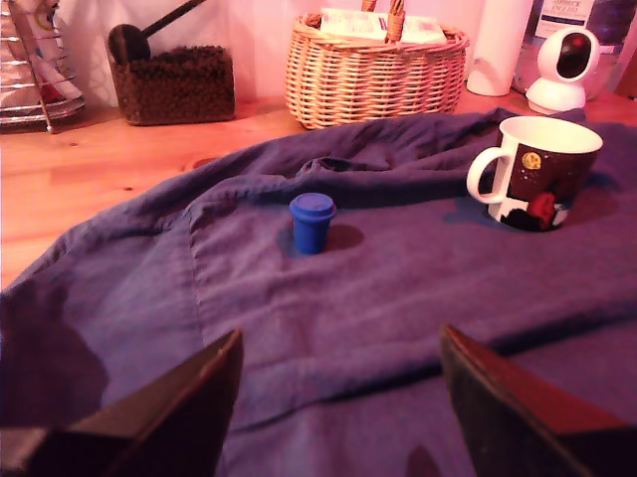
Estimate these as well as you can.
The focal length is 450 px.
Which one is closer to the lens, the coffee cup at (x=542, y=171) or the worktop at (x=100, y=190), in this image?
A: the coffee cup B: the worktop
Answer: A
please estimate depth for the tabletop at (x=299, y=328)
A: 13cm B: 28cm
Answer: B
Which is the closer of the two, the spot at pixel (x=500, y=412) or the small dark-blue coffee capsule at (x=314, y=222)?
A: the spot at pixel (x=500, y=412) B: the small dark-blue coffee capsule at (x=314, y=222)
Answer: A
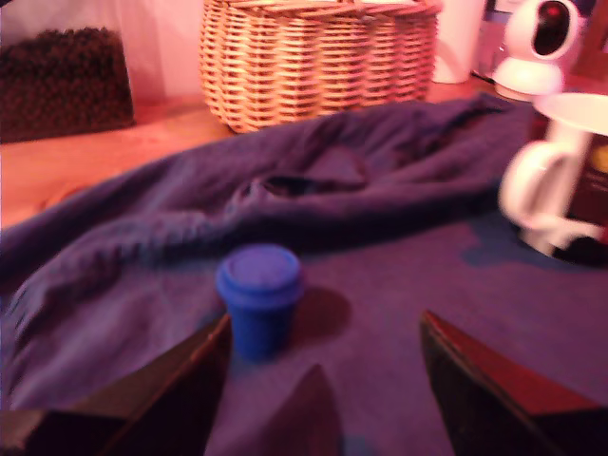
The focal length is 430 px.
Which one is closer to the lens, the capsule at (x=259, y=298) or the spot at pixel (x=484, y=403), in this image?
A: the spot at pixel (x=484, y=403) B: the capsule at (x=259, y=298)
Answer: A
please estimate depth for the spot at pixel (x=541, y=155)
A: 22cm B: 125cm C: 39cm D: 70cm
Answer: A
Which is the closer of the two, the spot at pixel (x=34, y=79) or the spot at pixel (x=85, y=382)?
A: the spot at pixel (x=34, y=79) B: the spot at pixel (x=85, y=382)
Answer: B
